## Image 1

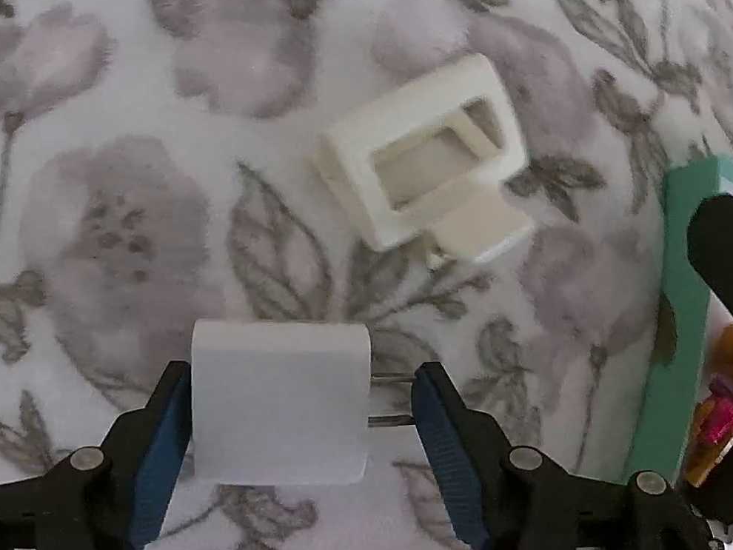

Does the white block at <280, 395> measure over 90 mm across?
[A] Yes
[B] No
[B]
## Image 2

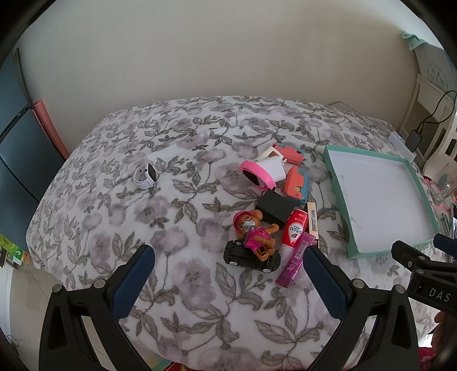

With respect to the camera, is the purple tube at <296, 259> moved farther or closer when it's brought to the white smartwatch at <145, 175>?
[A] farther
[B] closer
[A]
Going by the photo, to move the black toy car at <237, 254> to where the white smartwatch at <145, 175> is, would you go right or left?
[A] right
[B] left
[B]
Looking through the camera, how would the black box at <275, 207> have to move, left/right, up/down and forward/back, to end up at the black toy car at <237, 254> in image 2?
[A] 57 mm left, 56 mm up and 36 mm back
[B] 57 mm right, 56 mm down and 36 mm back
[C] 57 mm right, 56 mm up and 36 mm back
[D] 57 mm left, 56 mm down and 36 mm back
[D]
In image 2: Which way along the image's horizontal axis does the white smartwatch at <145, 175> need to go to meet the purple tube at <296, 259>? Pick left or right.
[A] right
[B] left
[A]
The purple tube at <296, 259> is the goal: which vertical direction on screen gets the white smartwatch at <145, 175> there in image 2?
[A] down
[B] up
[A]
